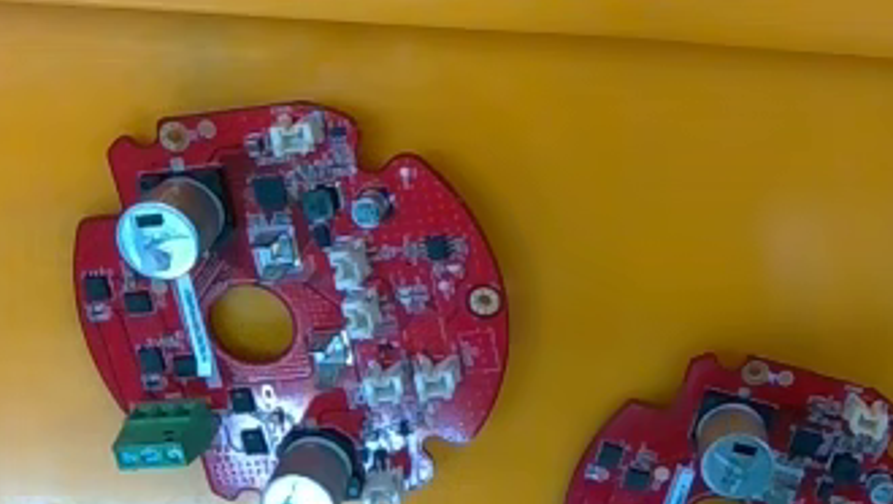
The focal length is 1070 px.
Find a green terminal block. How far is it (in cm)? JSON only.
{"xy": [150, 437], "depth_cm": 22.1}
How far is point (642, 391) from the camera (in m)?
0.249
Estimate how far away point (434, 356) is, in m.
0.222
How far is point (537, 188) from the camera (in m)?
0.228
